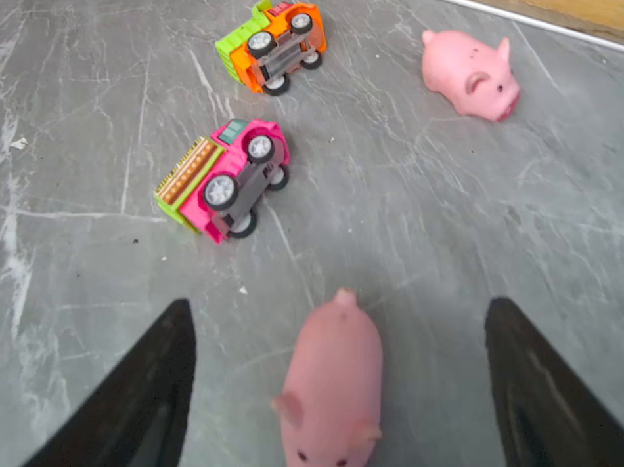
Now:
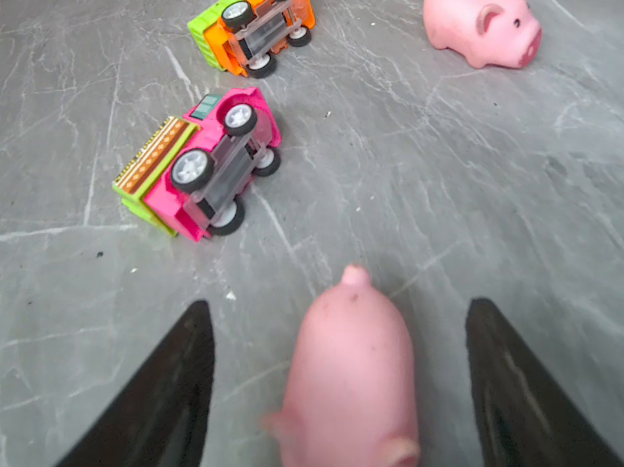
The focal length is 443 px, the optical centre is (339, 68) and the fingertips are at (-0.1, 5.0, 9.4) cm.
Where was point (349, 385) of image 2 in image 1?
[336, 379]
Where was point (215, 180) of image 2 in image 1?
[238, 200]
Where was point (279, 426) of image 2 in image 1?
[279, 401]
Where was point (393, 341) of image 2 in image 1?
[369, 351]
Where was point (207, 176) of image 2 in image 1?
[233, 199]
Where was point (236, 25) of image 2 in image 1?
[258, 54]
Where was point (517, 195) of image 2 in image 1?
[478, 236]
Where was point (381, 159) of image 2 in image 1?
[373, 188]
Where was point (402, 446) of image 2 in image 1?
[370, 429]
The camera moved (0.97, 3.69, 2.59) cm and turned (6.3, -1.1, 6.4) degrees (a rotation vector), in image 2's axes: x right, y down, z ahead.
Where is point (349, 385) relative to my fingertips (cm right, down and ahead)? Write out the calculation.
Same point in image 1: (336, 379)
Lens distortion: small, but non-square pixels can throw off triangulation
Depth by eye ≈ 9.7 cm
Right of the camera ≈ 0.2 cm
Down from the camera ≈ 6.5 cm
From the fingertips = (right, down, depth) − fingertips = (0.2, 6.5, 9.7) − (-0.1, 5.0, 9.4) = (0.3, 1.5, 0.3) cm
Is that point where the fingertips would close? maybe
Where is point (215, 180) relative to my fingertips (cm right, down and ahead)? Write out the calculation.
Same point in image 1: (238, 200)
Lens distortion: small
With the camera's turn undone = (238, 200) rotated by (-6.3, 1.1, -6.4) degrees = (262, 265)
Parallax in y = 265 − 180 = 85 px
Pixels from centre = 265 − 68 = 197 px
Depth = (focal length × move down − pixels from centre × move ahead) / parallax = (443 × 3.69 − 197 × 2.59) / 85 = (1634.67 − 510.23) / 85 = 1124.44 / 85 = 13.2 cm
Right of the camera ≈ -3.7 cm
Down from the camera ≈ 3.1 cm
From the fingertips = (right, down, depth) − fingertips = (-3.7, 3.1, 13.2) − (-0.1, 5.0, 9.4) = (-3.6, -1.9, 3.8) cm
Is that point where the fingertips would close? no
